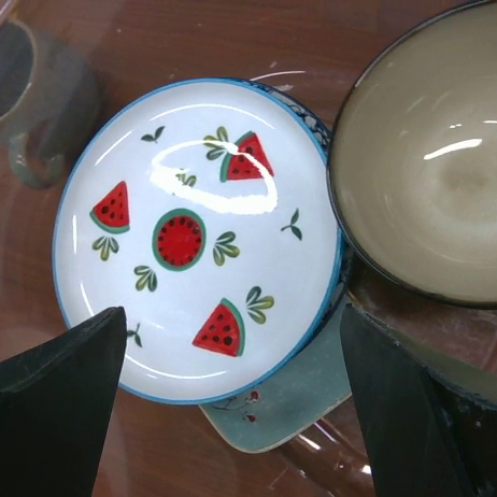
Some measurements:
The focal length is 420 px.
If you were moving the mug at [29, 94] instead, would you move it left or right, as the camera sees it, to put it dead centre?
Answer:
right
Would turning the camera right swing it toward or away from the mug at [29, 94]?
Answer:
away from
